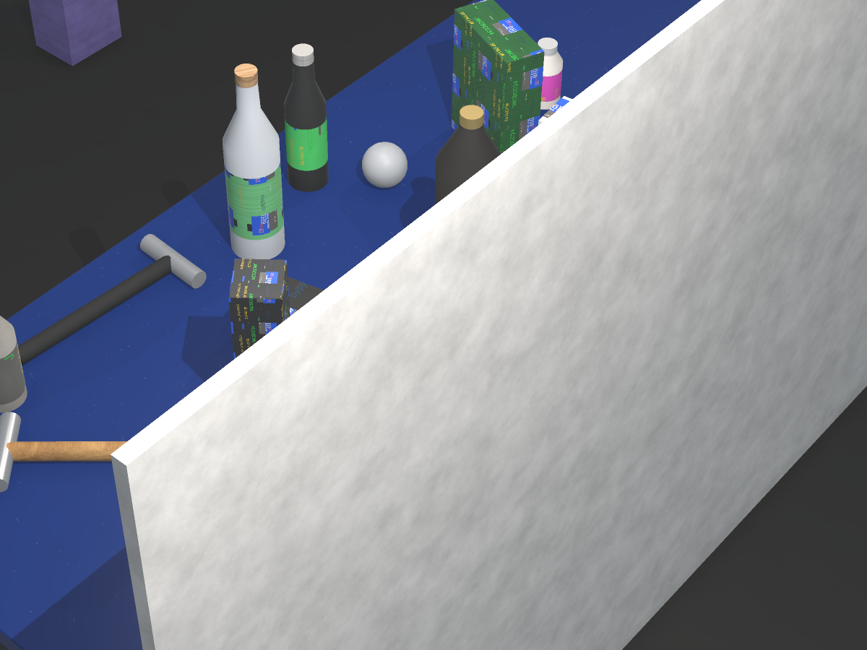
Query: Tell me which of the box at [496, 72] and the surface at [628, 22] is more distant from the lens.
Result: the surface at [628, 22]
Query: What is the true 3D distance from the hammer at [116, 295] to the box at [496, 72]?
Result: 0.62m
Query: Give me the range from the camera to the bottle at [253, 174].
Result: 2.42m
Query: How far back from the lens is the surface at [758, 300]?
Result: 2.69m
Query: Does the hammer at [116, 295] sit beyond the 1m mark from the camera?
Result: yes
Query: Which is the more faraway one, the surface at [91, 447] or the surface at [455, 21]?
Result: the surface at [455, 21]
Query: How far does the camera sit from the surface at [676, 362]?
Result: 2.54m
